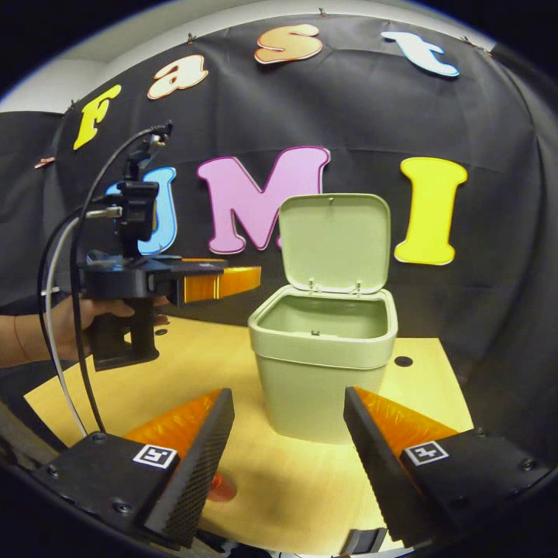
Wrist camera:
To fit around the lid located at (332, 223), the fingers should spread 0.18 m.
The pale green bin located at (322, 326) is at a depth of 0.49 m.
